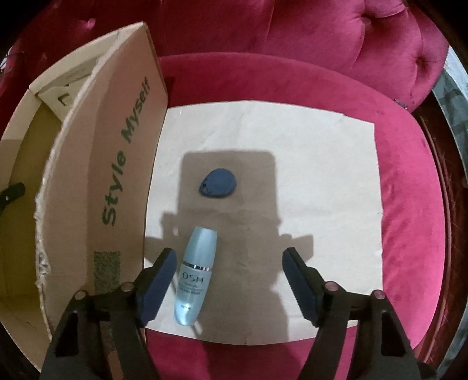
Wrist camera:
1. To push the cardboard box located at (96,181) aside, should the gripper travel along the right or left part of the frame?
Left
2. In a right-to-left scan of the image, is the cardboard box located at (96,181) met before or after the midpoint?
After
